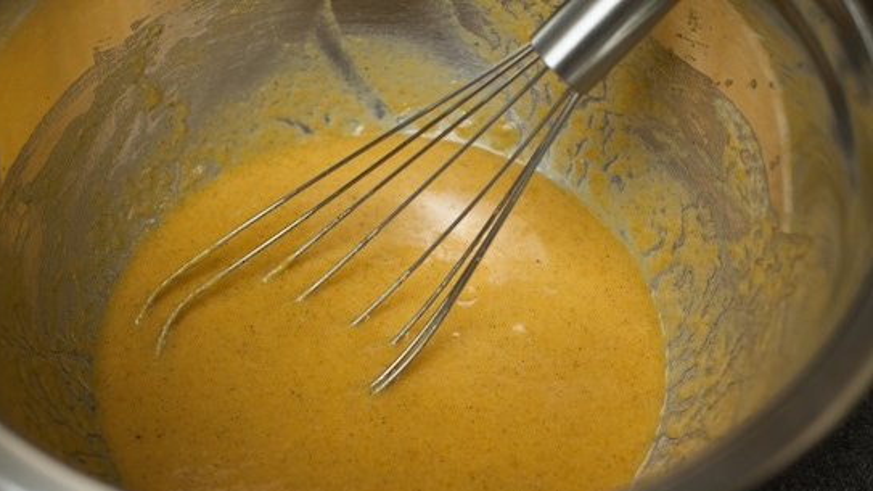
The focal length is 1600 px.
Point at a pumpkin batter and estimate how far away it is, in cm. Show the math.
Position in the image: (312, 371)
Edges: (100, 371), (664, 366)
Size in pixels = sqrt((664 - 100)^2 + (371 - 366)^2) = 564 px
Physical size ≈ 16.1 cm
Depth = focal length * physical size / size in pixels = 1600 * 16.1 / 564 = 45.7 cm
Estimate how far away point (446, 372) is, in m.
0.457
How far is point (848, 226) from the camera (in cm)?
38.3
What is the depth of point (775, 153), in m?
0.428
